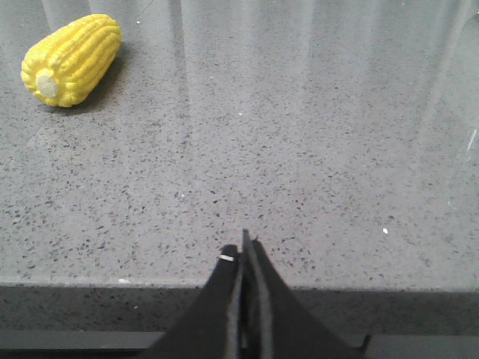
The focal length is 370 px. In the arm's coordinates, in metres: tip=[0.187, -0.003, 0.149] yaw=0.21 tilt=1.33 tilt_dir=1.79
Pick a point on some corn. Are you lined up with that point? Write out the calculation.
Corn: pixel (71, 59)
Going straight down, the gripper lands at: (249, 350)
Offset right in the picture ≈ -0.128 m
Offset up in the picture ≈ 0.199 m
Picture right, in the arm's axes = (cos(yaw), sin(yaw)) = (cos(0.21), sin(0.21)) = (0.978, 0.208)
Picture up, in the arm's axes = (-sin(yaw), cos(yaw)) = (-0.208, 0.978)
Move = offset right × picture right + offset up × picture up = -0.128 × (0.978, 0.208) + 0.199 × (-0.208, 0.978) = (-0.167, 0.168) m
Target = tip + move = (0.187, -0.003) + (-0.167, 0.168) = (0.020, 0.165) m
Length of the move = √((-0.167)² + 0.168²) = 0.237 m
Lined up (within 0.02 m)? 0.237 ≥ 0.02, so no
